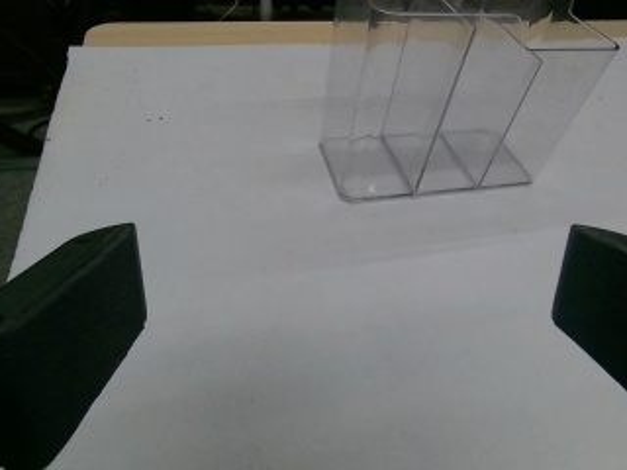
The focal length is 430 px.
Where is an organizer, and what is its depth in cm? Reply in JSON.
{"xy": [463, 77], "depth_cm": 19.6}
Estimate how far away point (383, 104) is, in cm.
19.8
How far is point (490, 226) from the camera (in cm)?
23.3
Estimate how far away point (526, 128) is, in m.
0.229
